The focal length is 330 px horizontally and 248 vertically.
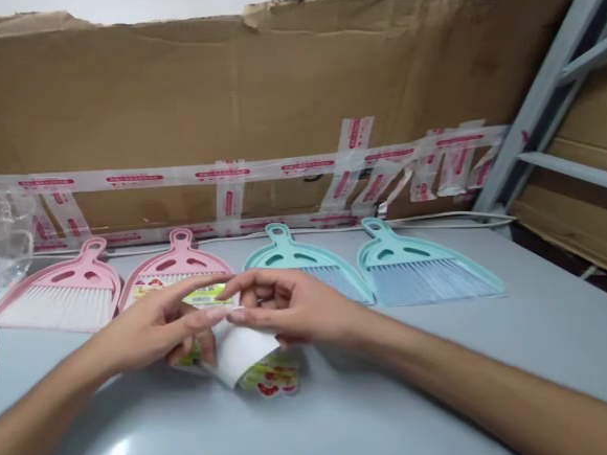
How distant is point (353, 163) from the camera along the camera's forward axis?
0.558m

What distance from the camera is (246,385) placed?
1.286ft

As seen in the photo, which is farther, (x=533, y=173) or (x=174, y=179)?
(x=533, y=173)

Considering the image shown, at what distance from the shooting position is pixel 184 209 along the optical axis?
544 mm

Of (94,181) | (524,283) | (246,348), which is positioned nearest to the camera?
(246,348)

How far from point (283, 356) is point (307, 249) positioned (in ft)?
0.697

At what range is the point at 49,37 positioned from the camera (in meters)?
0.262

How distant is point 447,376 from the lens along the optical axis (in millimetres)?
363

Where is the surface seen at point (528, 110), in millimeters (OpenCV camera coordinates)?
(326, -240, 600)

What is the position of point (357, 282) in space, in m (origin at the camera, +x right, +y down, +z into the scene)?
(0.066, 0.098, 0.552)

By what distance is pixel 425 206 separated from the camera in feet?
2.440

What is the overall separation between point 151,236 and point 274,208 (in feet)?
0.756

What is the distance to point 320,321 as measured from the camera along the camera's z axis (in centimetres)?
35.5

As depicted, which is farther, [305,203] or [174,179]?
[305,203]

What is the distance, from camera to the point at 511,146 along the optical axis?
2.134ft

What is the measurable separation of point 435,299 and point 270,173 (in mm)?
305

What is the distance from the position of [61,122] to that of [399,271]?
0.552 metres

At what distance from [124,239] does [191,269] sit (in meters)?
0.158

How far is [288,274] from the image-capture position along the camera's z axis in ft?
1.246

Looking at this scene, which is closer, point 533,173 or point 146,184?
point 146,184

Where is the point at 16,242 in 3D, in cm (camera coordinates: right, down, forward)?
(-40.9, 4.2, 40.3)

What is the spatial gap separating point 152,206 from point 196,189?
86 mm

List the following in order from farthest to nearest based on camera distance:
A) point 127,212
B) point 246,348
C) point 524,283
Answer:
point 524,283, point 127,212, point 246,348
